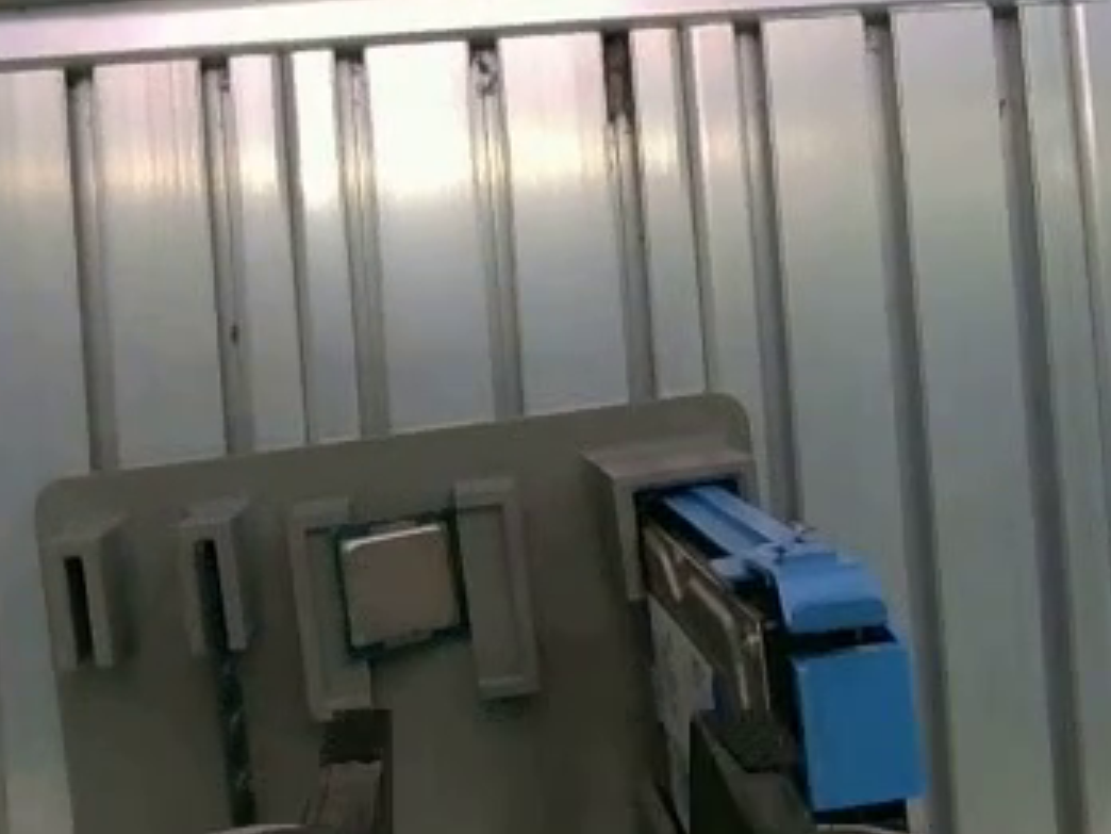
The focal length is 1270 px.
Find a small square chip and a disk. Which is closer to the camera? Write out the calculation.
Small square chip: at (394, 583), depth ~ 35.5 cm
Disk: at (793, 659), depth ~ 21.6 cm
Compare the depths: 21.6 < 35.5
Answer: disk
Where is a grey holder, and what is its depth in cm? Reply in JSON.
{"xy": [170, 774], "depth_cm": 36.0}
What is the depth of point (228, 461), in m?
0.364
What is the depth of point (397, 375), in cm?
37.5
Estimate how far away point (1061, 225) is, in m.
0.384
